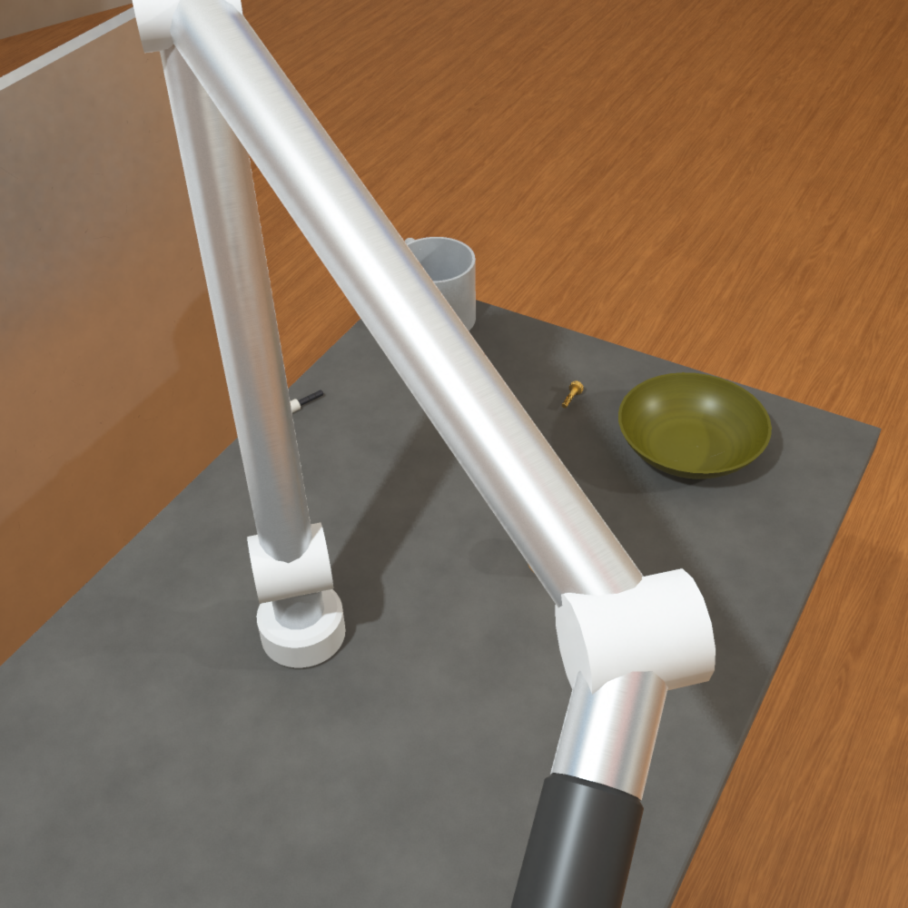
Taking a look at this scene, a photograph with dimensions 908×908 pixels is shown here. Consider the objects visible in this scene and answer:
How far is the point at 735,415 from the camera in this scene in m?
1.126

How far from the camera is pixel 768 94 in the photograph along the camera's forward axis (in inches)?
132.32

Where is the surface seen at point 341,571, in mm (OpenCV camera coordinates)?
(-100, 105, 1011)

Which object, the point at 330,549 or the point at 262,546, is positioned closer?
the point at 262,546

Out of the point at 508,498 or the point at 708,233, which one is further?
the point at 708,233

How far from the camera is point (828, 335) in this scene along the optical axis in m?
2.520

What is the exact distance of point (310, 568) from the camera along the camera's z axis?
0.873 metres

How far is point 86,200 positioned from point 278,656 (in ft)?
1.809

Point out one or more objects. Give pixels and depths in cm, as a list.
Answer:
- bolt (574,390): 116.9 cm

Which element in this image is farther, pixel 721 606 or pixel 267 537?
pixel 721 606

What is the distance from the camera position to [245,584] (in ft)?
3.291

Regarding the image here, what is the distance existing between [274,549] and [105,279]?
0.524 metres

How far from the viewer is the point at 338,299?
2.661m

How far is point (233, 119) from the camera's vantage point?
0.617 m

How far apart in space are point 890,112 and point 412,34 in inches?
59.70

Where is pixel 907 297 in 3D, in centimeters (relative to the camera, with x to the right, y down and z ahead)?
(104.4, -36.0, 261.6)

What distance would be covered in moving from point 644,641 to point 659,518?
55.8 cm

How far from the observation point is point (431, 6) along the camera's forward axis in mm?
3887
